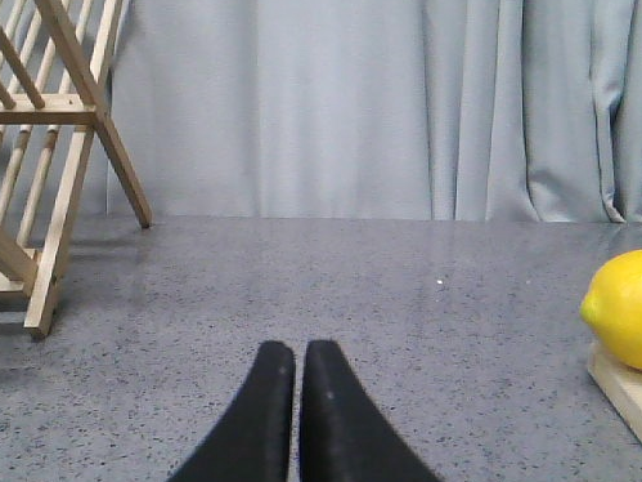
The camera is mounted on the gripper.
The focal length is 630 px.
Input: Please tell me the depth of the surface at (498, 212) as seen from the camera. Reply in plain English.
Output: The surface at (498, 212) sits about 27.7 inches away.
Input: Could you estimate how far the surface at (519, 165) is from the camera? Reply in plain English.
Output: Its depth is about 27.1 inches.
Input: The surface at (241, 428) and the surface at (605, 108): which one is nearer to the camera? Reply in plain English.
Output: The closer one is the surface at (241, 428).
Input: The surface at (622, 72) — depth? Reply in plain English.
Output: That's 25.2 inches.
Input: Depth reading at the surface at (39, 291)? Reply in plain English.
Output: Maybe 16.2 inches.
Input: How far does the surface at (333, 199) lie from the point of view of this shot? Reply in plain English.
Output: The depth is 28.1 inches.
